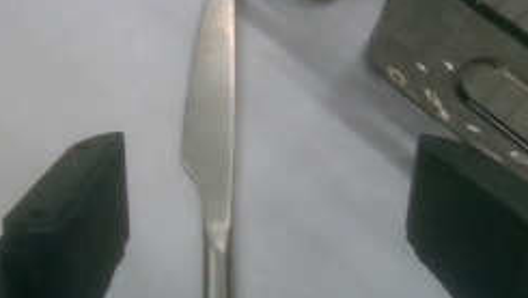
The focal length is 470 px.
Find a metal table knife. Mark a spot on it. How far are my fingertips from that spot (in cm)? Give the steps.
Where the fingertips would meet: at (262, 159), depth ≈ 11.2 cm
Metal table knife: at (207, 139), depth ≈ 19.3 cm
Ahead = object depth - fingertip depth = 19.3 - 11.2 = 8.1 cm
Right of the fingertips ≈ -1.6 cm
Down from the fingertips ≈ -0.4 cm
Straight-line distance = sqrt(ahead^2 + right^2 + down^2) = sqrt(8.1^2 + (-1.6)^2 + (-0.4)^2) = 8.3 cm
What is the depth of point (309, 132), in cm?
19.0
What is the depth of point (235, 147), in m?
0.192
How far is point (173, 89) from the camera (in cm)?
20.0
